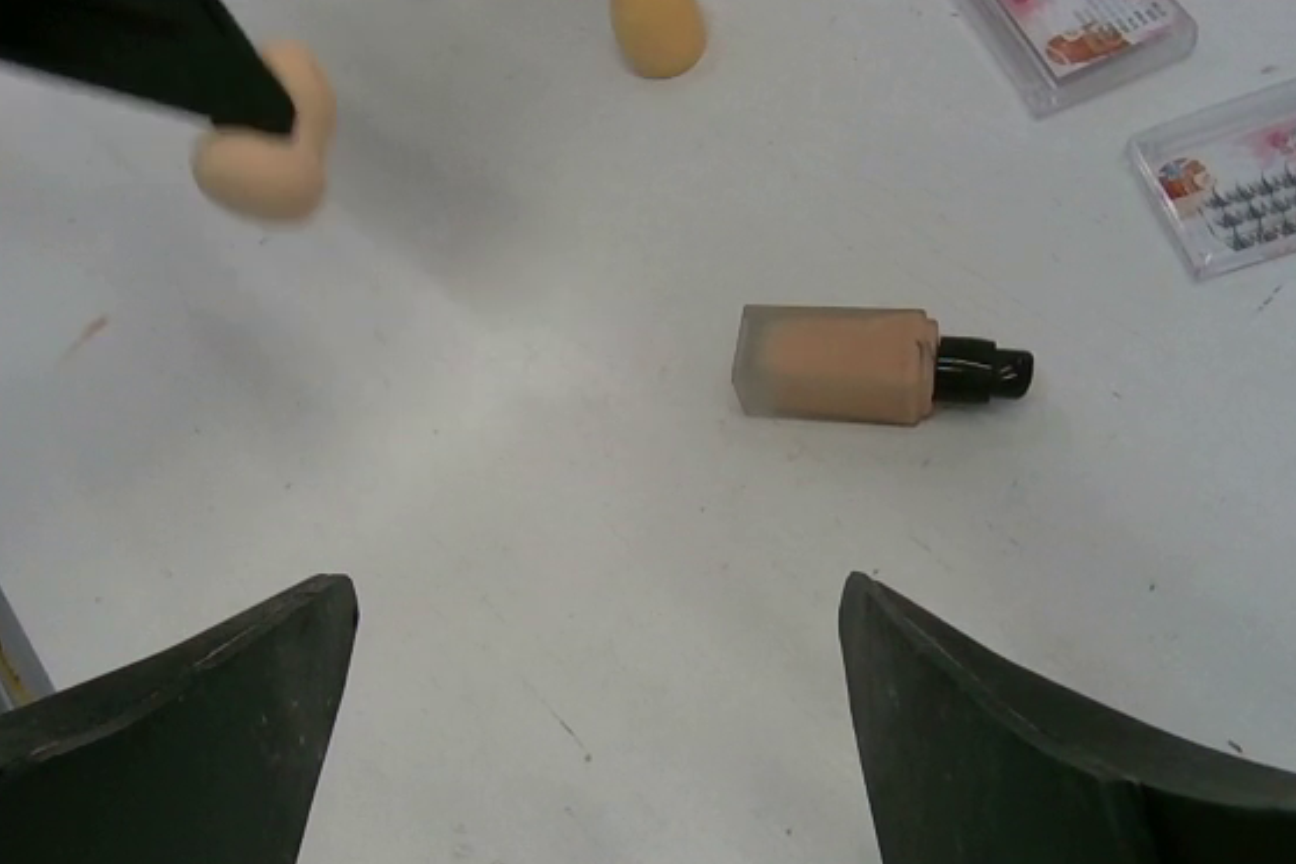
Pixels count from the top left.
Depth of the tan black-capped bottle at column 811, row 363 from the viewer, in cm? approximately 31.6 cm
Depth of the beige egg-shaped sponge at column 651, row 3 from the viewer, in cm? approximately 40.1 cm
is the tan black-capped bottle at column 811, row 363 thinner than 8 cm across yes
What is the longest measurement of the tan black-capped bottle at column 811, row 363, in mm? approximately 100 mm
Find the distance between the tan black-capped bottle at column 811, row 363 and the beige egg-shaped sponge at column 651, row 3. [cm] approximately 20.0 cm
